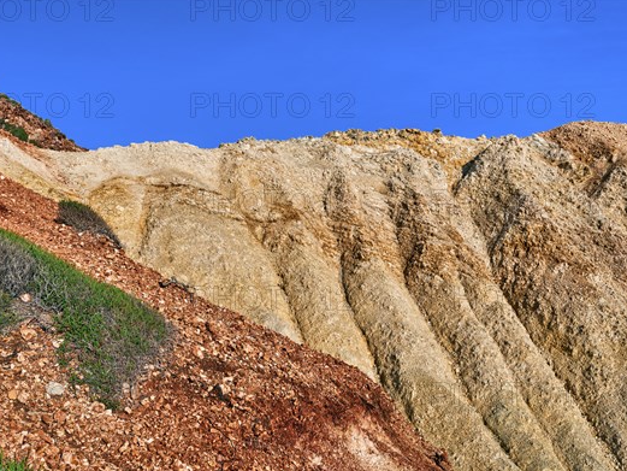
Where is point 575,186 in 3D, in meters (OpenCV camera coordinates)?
(10.94, -2.06, 31.22)

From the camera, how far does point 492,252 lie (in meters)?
27.9

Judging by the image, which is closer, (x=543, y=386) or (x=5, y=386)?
(x=5, y=386)

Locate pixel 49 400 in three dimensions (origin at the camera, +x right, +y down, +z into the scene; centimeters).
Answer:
(-401, 251, 1134)

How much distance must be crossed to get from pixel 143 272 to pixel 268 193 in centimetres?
874

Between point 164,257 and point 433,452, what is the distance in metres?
9.98

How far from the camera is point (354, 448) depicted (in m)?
15.8

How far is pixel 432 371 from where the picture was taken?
22.3 meters

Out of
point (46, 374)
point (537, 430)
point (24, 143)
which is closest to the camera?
point (46, 374)

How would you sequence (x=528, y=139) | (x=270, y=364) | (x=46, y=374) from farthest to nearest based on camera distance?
1. (x=528, y=139)
2. (x=270, y=364)
3. (x=46, y=374)

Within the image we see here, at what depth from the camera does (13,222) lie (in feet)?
64.1

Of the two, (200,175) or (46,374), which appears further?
(200,175)

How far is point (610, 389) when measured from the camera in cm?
2299

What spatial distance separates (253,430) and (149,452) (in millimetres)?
2439

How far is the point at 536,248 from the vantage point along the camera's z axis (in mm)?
27310

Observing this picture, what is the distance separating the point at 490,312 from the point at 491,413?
4.52 metres

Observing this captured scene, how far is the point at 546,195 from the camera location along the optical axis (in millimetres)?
29802

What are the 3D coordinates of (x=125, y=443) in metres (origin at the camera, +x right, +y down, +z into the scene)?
(-2.81, 3.12, 11.17)

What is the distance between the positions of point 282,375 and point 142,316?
133 inches

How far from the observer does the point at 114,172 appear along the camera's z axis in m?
26.8

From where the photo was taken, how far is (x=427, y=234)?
2706cm

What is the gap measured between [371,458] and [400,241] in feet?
40.3

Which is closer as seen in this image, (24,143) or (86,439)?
(86,439)
